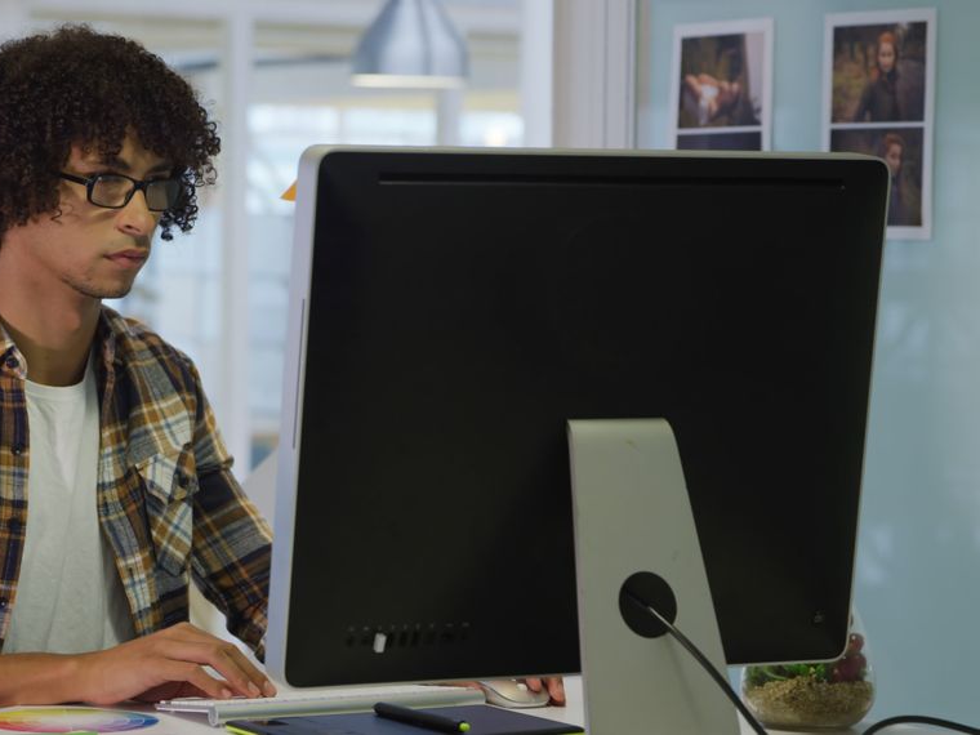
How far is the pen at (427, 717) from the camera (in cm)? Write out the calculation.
Edges: (373, 707), (468, 730)
Actual size across the line of sight ≈ 8.0 cm
Size in pixels = √((468 − 373)² + (730 − 707)²) = 98 px
Focal length ≈ 3490 px
Depth = focal length × actual size ÷ size in pixels = 3490 × 8.0 ÷ 98 = 284.9 cm
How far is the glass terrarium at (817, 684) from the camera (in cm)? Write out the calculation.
Edges: (742, 694), (865, 639)
Actual size across the line of sight ≈ 11.5 cm
Size in pixels = √((865 − 742)² + (694 − 639)²) = 135 px
Depth = focal length × actual size ÷ size in pixels = 3490 × 11.5 ÷ 135 = 297.3 cm
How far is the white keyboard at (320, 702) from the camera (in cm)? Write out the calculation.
Edges: (169, 712), (479, 690)
Actual size across the line of sight ≈ 25.8 cm
Size in pixels = √((479 − 169)² + (712 − 690)²) = 311 px
Depth = focal length × actual size ÷ size in pixels = 3490 × 25.8 ÷ 311 = 289.5 cm
